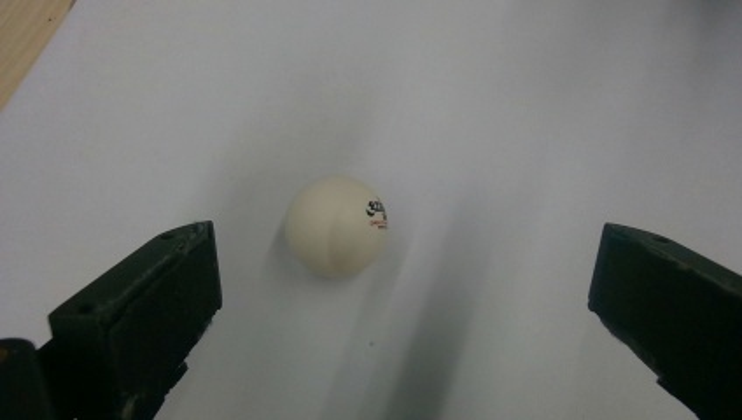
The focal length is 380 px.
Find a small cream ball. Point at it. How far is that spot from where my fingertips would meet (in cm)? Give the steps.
Where the fingertips would meet: pixel (403, 235), depth ≈ 11.4 cm
Small cream ball: pixel (338, 226), depth ≈ 14.0 cm
Forward = object depth - fingertip depth = 14.0 - 11.4 = 2.6 cm
Right of the fingertips ≈ -2.2 cm
Down from the fingertips ≈ -0.1 cm
Distance = √(forward² + right² + down²) = √(2.6² + (-2.2)² + (-0.1)²) = 3.4 cm
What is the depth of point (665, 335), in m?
0.07
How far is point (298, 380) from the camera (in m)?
0.16
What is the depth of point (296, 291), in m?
0.17
